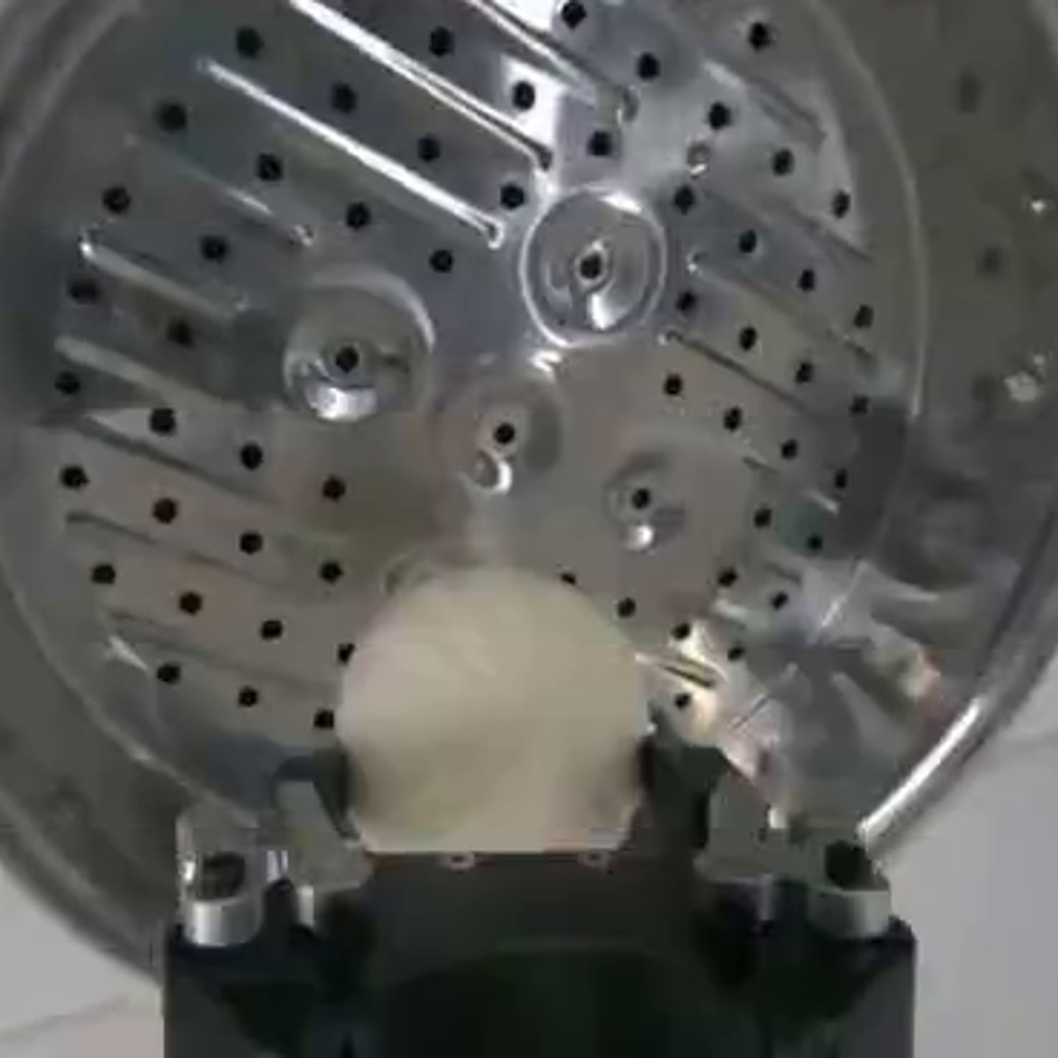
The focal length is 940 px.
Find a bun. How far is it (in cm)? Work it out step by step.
Position in the image: (490, 711)
Edges: (337, 710), (648, 710)
Size in pixels = 648 - 337 = 311 px
Actual size ≈ 7.2 cm
Distance = focal length * actual size / size in pixels = 940 * 7.2 / 311 = 21.8 cm
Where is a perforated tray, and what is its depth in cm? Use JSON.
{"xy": [510, 432], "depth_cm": 26.9}
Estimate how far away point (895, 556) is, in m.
0.30
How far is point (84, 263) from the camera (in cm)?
22.2
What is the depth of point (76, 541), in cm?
24.8
